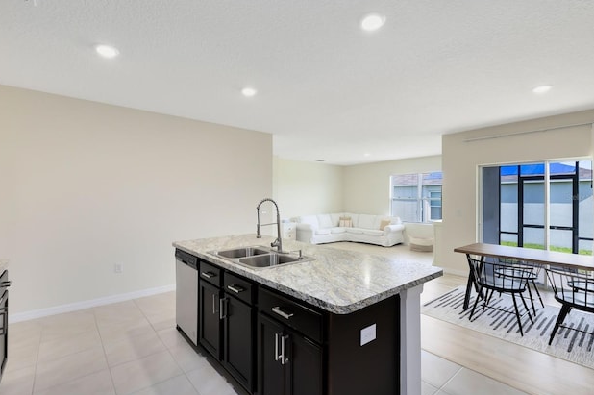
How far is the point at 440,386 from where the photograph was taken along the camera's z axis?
6.89ft

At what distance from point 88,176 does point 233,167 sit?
6.56 ft

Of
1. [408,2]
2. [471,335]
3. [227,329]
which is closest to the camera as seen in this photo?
[408,2]

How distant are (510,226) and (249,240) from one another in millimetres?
4449

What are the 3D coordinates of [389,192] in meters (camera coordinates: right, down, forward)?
(2.85, -0.15, 8.91)

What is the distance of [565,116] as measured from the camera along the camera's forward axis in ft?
13.3

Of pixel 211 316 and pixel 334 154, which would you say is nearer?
pixel 211 316

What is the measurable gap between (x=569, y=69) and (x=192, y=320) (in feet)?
13.5

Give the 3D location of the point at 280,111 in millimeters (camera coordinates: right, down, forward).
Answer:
(-237, -1196, 4010)

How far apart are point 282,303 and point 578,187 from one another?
490cm

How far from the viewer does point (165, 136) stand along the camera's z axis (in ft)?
13.5

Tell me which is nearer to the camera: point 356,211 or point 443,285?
point 443,285

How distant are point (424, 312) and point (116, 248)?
3.92 m

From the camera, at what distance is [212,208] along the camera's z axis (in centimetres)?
458

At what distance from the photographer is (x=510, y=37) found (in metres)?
2.14

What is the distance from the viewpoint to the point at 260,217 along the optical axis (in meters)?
5.41

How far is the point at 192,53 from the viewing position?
2378 mm

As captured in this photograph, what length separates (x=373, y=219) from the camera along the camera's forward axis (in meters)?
8.93

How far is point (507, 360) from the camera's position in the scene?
244cm

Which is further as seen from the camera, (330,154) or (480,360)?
(330,154)

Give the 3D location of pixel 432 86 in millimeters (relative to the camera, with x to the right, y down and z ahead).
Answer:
(1440, -1181, 3088)

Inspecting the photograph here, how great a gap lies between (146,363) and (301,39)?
285cm

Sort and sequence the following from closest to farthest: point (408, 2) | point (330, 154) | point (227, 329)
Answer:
point (408, 2) → point (227, 329) → point (330, 154)
